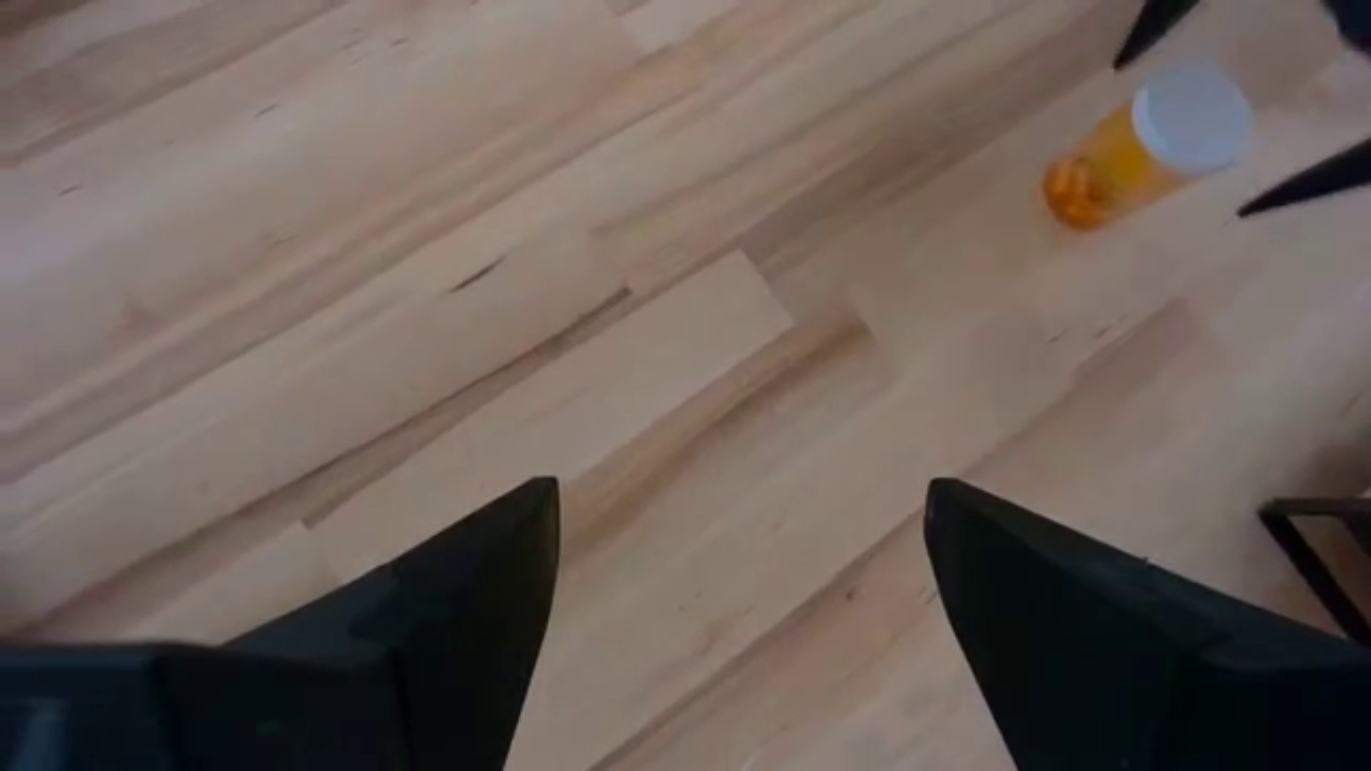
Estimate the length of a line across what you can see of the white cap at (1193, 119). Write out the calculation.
Physical size ≈ 4.2 cm
Opposite edges: (1169, 71), (1218, 169)
Size in pixels = √((1218 − 1169)² + (169 − 71)²) = 110 px
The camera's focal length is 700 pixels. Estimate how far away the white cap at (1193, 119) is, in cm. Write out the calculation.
Depth = focal length × physical size / size in pixels = 700 × 4.2 / 110 = 26.7 cm
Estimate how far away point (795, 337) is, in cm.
29.9
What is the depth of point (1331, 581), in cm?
30.4
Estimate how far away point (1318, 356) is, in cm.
32.9
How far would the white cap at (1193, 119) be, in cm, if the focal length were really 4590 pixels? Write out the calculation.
Depth = focal length × physical size / size in pixels = 4590 × 4.2 / 110 = 175.3 cm
